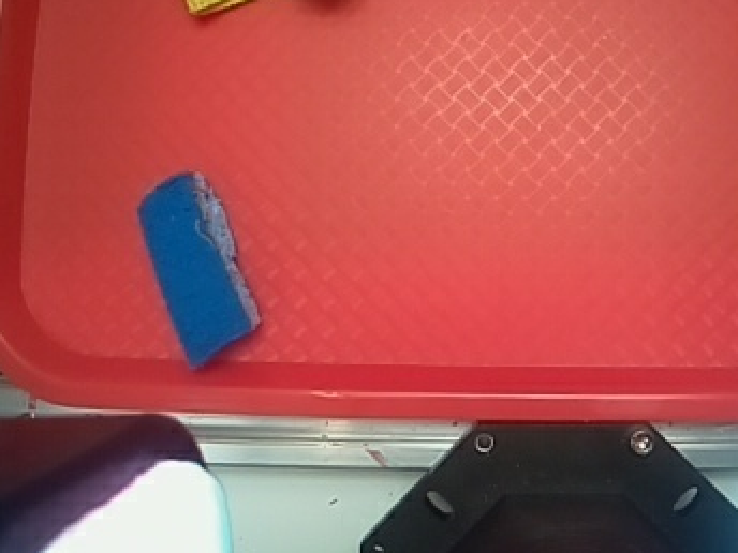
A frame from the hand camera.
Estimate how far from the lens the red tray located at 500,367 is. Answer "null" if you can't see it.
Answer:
About 29.0 centimeters.
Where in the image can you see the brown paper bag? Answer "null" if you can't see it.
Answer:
null
